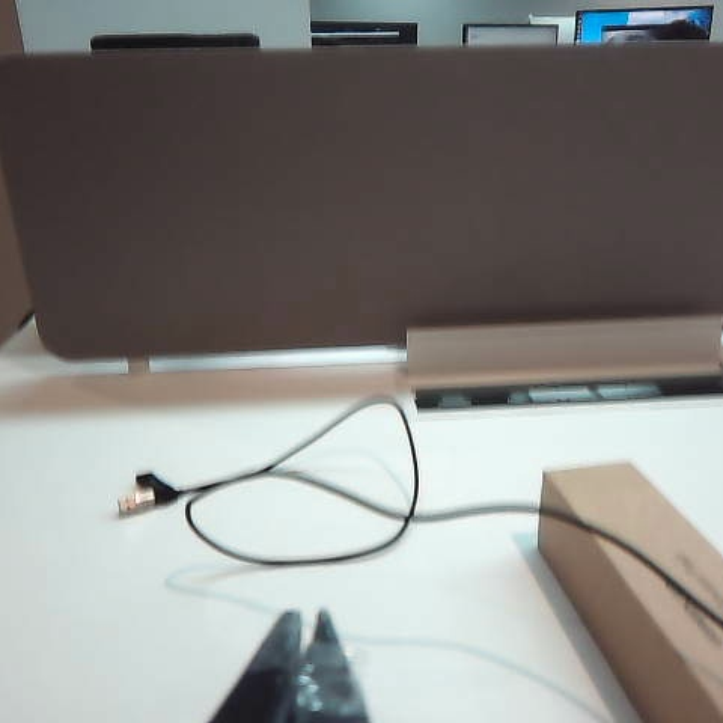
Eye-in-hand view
Using the gripper's own axes, the move from the fingertips to the cardboard box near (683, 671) is 156 millimeters to the right, 208 millimeters down and 152 millimeters forward.
